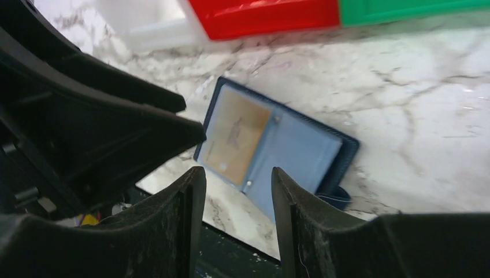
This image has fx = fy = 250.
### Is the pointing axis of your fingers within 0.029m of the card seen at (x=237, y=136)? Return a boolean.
False

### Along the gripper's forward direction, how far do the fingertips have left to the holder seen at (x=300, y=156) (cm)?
4.9cm

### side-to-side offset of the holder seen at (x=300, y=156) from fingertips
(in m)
0.053m to the right

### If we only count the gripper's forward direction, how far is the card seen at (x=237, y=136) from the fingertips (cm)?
8.7cm

